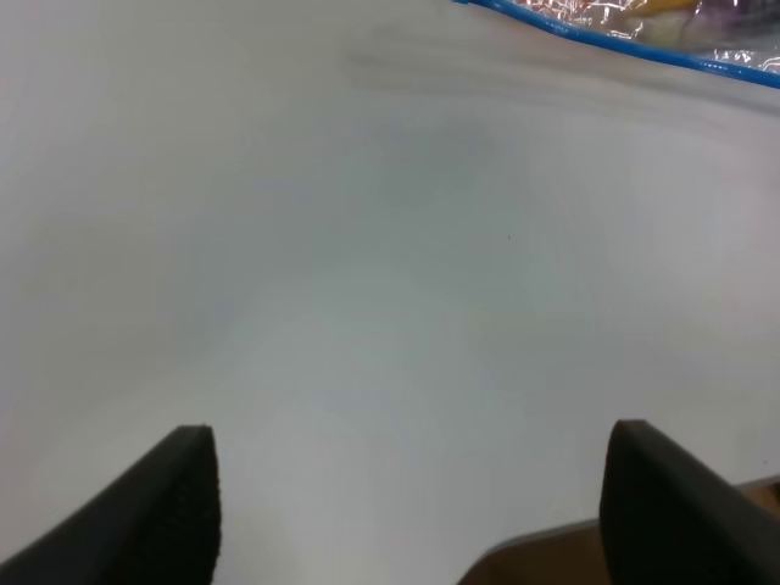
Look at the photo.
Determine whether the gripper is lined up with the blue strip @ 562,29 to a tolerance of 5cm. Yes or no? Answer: no
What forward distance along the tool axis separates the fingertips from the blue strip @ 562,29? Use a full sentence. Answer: The fingertips would draw level with the blue strip @ 562,29 after a forward move of 42.7cm.
